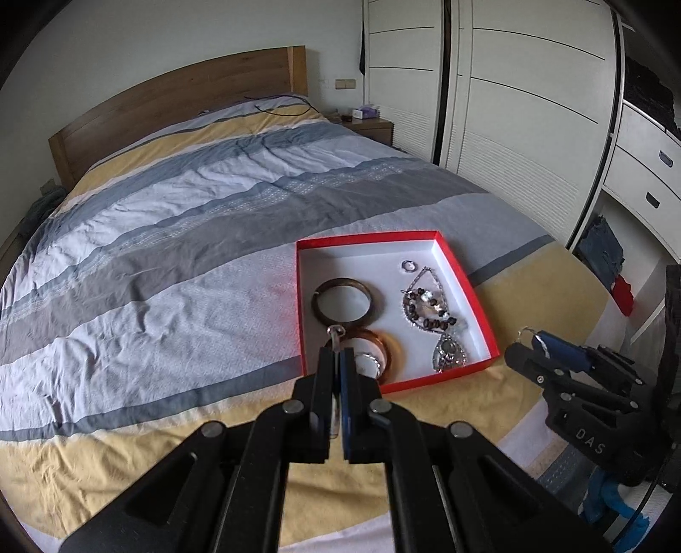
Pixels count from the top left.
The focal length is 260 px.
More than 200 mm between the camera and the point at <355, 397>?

no

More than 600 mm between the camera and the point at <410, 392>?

no

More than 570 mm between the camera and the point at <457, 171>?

yes

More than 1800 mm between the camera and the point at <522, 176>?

no

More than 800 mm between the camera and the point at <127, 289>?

no

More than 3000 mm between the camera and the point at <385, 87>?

no

